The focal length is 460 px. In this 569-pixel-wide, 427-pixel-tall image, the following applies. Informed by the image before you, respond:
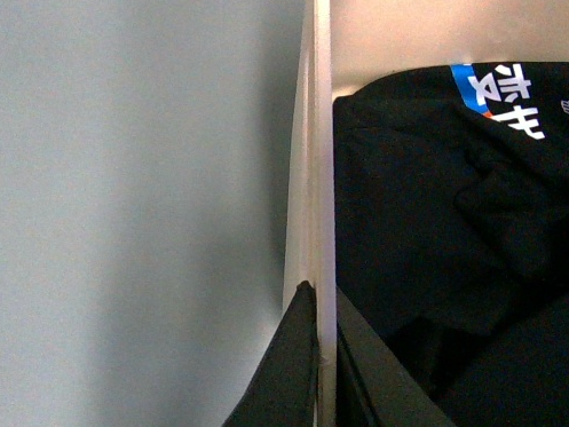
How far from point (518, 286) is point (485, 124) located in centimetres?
9.6

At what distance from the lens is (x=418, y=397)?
6.9 centimetres

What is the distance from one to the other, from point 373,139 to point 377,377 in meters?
0.213

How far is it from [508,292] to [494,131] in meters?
0.094

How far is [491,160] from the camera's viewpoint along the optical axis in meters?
0.273

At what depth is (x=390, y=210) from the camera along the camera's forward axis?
26.2cm

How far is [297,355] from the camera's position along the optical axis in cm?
7.5

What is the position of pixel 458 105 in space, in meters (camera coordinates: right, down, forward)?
(0.104, -0.064, 0.276)

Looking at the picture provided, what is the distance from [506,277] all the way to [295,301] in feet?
0.702

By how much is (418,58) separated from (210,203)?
0.671 ft

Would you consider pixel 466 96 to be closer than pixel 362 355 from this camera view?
No

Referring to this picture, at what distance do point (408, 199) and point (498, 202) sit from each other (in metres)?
0.052

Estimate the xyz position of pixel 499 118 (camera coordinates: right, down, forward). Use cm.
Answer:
(13.0, -5.7, 27.8)

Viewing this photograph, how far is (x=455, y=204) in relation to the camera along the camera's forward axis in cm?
26.7

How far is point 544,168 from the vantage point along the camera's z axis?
26.8 centimetres

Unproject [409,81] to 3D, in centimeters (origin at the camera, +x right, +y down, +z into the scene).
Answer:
(7.7, -8.1, 28.3)

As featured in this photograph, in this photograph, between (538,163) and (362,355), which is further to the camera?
(538,163)

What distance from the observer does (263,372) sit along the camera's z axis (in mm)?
71

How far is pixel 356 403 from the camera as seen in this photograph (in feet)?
0.233

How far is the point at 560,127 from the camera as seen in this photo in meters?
0.281
